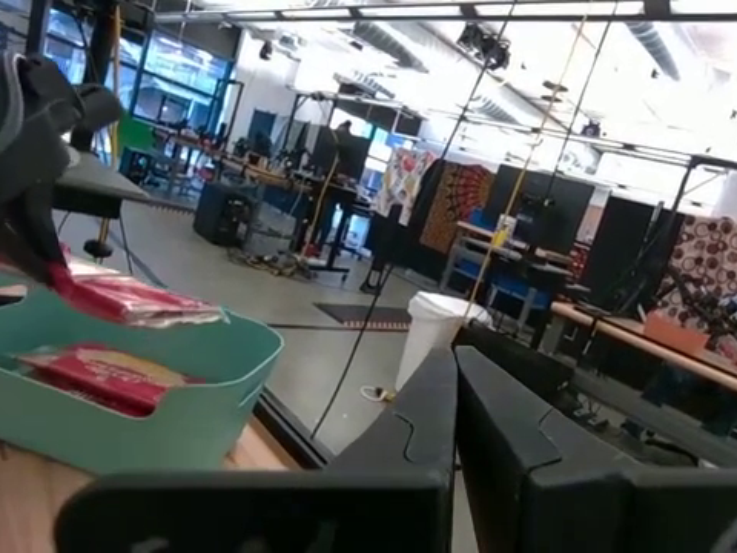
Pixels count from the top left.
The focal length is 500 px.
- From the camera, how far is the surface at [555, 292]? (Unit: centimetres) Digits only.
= 289.4
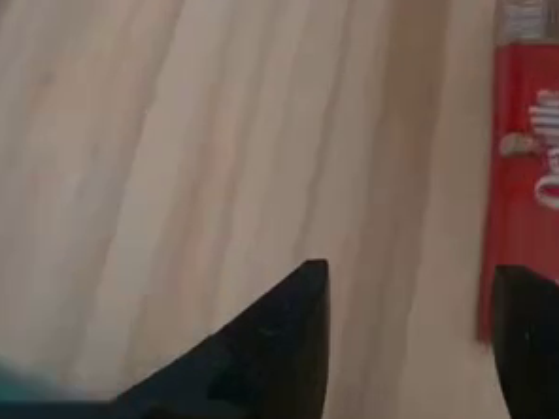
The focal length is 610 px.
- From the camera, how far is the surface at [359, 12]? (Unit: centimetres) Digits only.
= 30.2
